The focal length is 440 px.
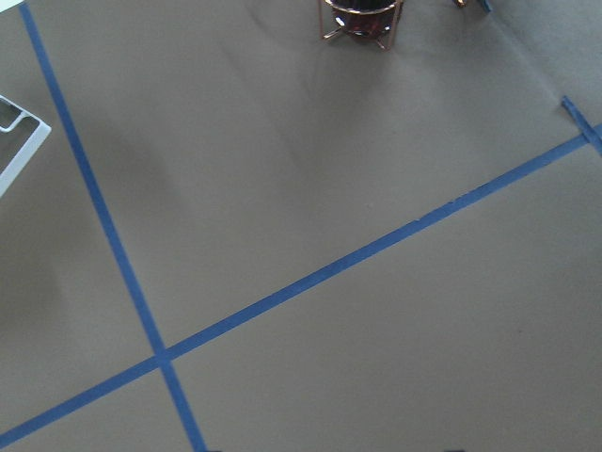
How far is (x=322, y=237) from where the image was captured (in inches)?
14.31

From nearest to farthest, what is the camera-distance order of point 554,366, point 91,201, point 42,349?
point 554,366 < point 42,349 < point 91,201

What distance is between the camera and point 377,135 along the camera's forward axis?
38.5cm

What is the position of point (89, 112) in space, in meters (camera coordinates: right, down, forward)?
(-0.200, -0.110, 0.413)

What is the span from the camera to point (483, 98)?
386mm

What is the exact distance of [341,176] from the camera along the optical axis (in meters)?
0.38

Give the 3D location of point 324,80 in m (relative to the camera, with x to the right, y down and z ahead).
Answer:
(0.021, -0.136, 0.403)

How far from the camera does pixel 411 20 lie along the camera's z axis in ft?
1.36

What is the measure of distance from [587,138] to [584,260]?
0.11 metres

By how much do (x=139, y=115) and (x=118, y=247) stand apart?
0.13 metres

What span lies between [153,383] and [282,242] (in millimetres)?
150

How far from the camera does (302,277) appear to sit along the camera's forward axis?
0.36 meters

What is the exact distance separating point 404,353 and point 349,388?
0.163 feet

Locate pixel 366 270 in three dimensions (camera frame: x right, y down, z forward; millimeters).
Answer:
(52, 34, 353)

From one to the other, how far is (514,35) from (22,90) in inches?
18.54

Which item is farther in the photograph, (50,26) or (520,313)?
(50,26)

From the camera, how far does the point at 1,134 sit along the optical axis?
1.347ft

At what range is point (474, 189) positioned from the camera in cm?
36.5

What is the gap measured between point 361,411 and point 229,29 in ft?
1.19

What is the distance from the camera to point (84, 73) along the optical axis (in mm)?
425

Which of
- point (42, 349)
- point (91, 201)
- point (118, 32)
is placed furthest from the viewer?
point (118, 32)

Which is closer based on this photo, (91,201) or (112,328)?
(112,328)

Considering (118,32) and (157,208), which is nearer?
(157,208)
